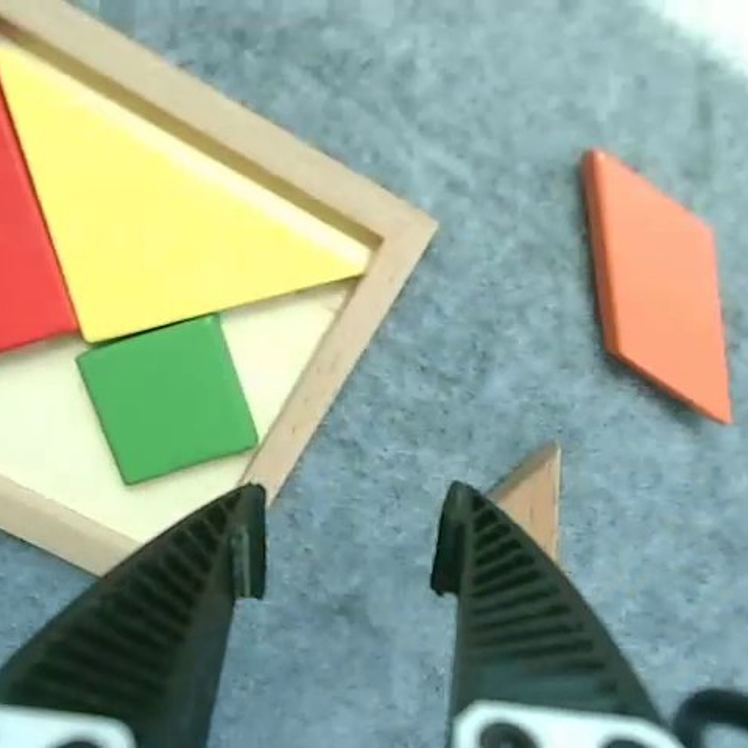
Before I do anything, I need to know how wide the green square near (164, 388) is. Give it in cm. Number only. 3.6
